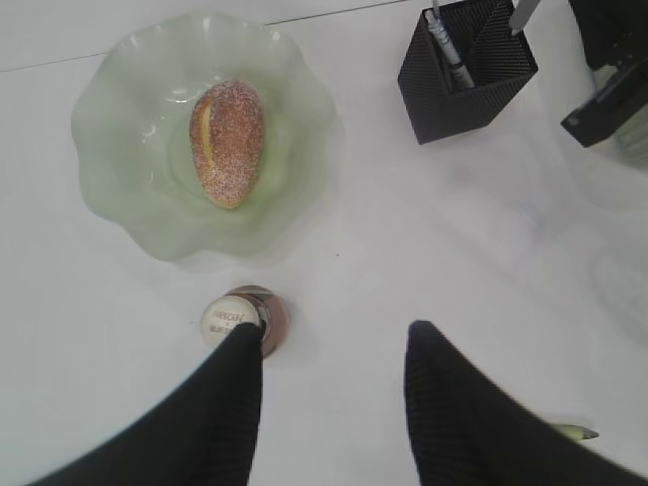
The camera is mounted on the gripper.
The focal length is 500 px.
Input: How far in front of the tool tip does the plate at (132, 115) sit along the approach axis, ignoring sideways offset? Round it. Don't use digits.
Output: fourteen inches
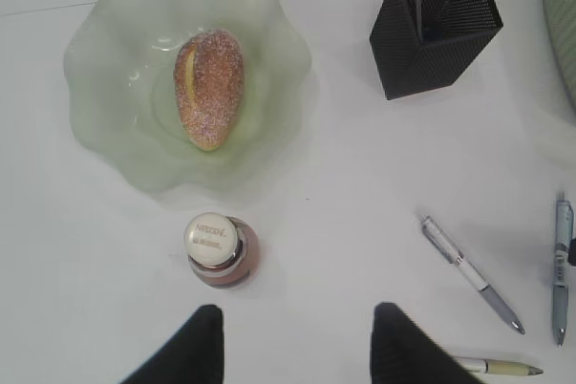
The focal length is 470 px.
Input: How far in front of the tool tip does the pen holder at (416, 61) sit along the approach axis, ignoring sideways offset? Round it. Don't use digits.
Output: thirteen inches
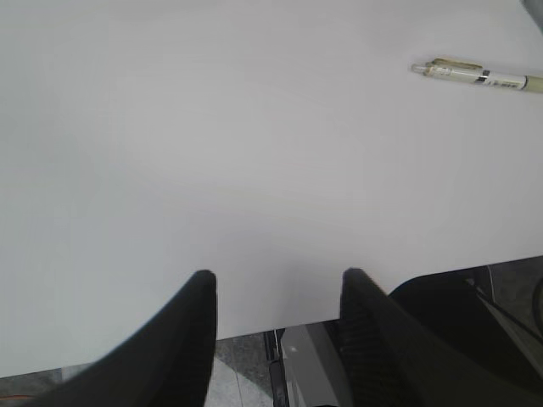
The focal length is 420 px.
Input: How far in front of the tool tip does the pen sit along the approach axis, ignoring sideways offset? Round it. Don't use digits.
Output: ten inches
